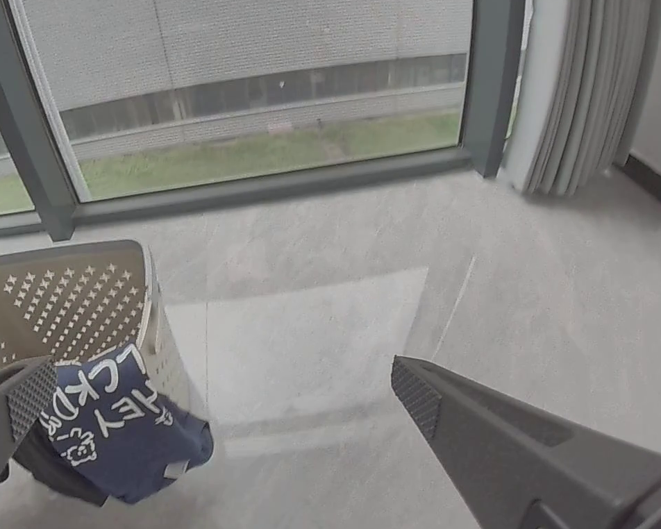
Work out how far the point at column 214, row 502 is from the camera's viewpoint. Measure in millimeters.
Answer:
approximately 561 mm
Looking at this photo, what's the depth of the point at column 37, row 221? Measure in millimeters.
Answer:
approximately 984 mm
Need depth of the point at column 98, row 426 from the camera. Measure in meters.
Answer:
approximately 0.339 m
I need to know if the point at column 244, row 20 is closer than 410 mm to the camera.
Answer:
nope
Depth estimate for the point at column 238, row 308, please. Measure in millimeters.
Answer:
approximately 865 mm
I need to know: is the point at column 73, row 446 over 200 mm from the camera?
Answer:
yep
